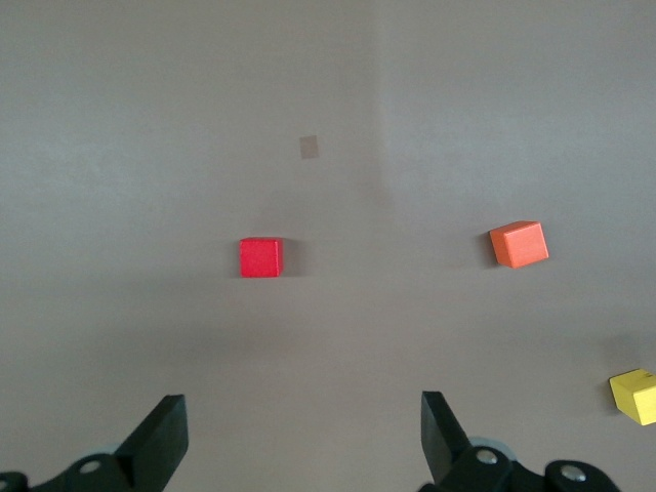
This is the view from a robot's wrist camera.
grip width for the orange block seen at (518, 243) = 7 centimeters.
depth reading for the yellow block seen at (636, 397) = 53 centimeters.
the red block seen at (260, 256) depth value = 51 centimeters.
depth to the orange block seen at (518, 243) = 51 centimeters.
